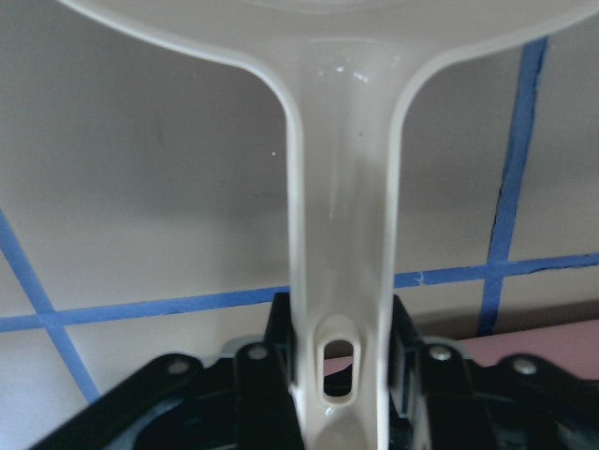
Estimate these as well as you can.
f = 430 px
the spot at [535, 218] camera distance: 0.201 m
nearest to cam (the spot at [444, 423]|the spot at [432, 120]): The spot at [444, 423]
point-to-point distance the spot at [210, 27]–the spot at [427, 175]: 0.106 m
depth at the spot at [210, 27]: 0.135 m
